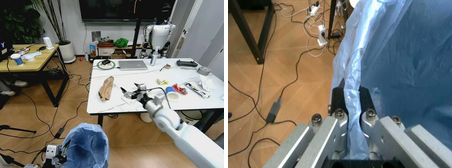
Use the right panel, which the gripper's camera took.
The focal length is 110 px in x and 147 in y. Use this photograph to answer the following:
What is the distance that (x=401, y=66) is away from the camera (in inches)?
7.72

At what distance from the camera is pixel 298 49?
125.8cm

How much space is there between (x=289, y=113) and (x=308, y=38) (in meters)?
0.74

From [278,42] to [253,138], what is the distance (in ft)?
2.62

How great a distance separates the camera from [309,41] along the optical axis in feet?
4.37

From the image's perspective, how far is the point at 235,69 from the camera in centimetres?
106.5

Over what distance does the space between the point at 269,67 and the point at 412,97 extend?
124.0 centimetres

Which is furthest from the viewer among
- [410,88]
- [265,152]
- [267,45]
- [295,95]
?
[267,45]

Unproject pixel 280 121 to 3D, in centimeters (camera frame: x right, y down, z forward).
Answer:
(-46.5, 21.9, 89.0)

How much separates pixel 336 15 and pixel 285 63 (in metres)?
0.89

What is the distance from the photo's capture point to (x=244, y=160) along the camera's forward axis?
0.75 metres

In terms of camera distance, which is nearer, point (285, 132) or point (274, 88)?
point (285, 132)

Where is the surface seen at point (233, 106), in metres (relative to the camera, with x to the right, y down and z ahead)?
(-0.858, 0.135, 0.906)

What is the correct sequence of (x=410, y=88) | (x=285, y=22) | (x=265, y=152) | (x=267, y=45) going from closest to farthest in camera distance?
(x=410, y=88), (x=265, y=152), (x=267, y=45), (x=285, y=22)

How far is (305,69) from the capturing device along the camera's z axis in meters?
1.14

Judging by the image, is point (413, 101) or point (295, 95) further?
point (295, 95)

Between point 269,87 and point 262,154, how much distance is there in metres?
0.43

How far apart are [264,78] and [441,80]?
48.31 inches

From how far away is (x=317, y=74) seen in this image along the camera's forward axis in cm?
112.9

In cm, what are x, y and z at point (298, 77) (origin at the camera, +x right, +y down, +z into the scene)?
(-39.6, -5.2, 109.2)

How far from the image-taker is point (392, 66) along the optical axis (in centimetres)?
20.3

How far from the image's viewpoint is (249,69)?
3.541 feet

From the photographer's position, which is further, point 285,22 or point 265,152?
point 285,22
